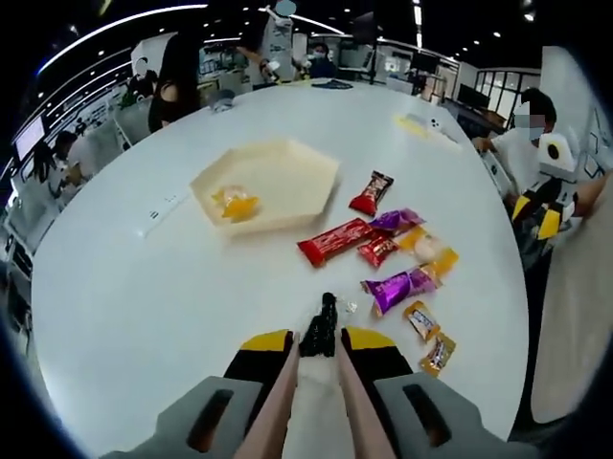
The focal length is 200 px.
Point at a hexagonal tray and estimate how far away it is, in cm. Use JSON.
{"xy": [288, 174], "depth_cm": 24.9}
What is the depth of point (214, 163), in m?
0.248
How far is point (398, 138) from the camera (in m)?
0.321
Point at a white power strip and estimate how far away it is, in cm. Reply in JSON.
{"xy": [160, 210], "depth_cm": 21.5}
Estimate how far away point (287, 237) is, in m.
0.191
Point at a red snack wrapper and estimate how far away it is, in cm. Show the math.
Pixel: (335, 241)
Opposite edges: (331, 229), (341, 251)
Span in pixels = sqrt((341 - 331)**2 + (251 - 229)**2) = 24 px
True span ~ 2.2 cm
Depth = focal length * true span / span in pixels = 200 * 2.2 / 24 = 18.3 cm
